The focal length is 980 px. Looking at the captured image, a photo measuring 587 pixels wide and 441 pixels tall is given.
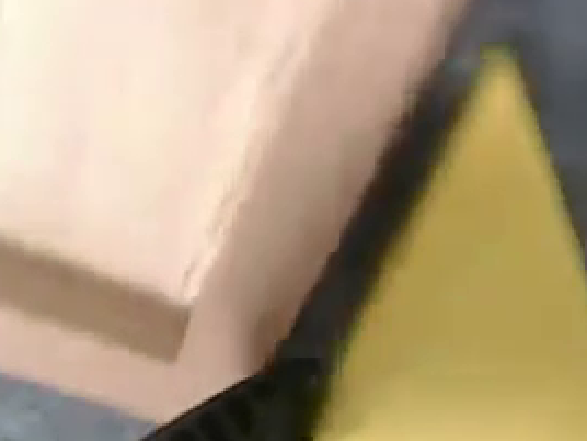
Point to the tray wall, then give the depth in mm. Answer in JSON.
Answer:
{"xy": [362, 82], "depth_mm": 101}

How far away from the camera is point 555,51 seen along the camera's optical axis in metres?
0.100

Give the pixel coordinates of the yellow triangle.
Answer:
(461, 369)

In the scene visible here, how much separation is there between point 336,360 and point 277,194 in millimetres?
24

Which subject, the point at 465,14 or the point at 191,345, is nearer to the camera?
the point at 465,14

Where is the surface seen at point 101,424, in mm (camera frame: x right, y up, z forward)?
(-25, -27, 131)

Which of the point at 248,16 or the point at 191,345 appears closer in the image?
the point at 248,16

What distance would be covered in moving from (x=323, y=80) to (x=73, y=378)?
0.166ft

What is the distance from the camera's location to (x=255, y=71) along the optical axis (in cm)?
10.3

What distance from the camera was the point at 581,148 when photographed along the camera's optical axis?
105 mm

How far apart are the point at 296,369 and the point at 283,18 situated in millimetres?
43

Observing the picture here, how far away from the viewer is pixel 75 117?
0.108 m

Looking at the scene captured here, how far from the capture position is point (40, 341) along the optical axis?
0.119 metres

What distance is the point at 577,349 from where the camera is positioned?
11.0 cm

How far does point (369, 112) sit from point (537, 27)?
19 mm

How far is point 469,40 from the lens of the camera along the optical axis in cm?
10.0

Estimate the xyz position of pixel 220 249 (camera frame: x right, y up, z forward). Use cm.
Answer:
(-0.8, -0.3, 11.5)

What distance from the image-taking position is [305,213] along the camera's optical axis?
111mm
